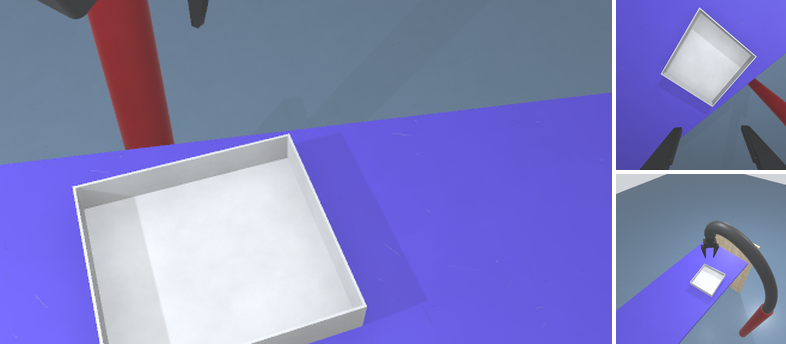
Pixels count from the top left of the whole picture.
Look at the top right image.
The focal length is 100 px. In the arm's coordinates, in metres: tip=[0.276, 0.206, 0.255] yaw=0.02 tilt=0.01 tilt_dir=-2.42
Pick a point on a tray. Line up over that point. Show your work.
Tray: at (707, 59)
Spot straight below the gripper: (710, 63)
Offset right in the image ≈ -0.010 m
Offset up in the image ≈ 0.010 m
Image right, in the arm's axes = (cos(yaw), sin(yaw)) = (cos(0.02), sin(0.02)) = (1.000, 0.020)
Image up, in the arm's axes = (-sin(yaw), cos(yaw)) = (-0.020, 1.000)
Move = offset right · image right + offset up · image up = -0.010 · (1.000, 0.020) + 0.010 · (-0.020, 1.000) = (-0.010, 0.010) m
Target = tip + move = (0.276, 0.206) + (-0.010, 0.010) = (0.266, 0.216) m
Distance to move = √((-0.010)² + 0.010²) = 0.014 m
Lined up already (within 0.02 m)? 0.014 < 0.02, so yes
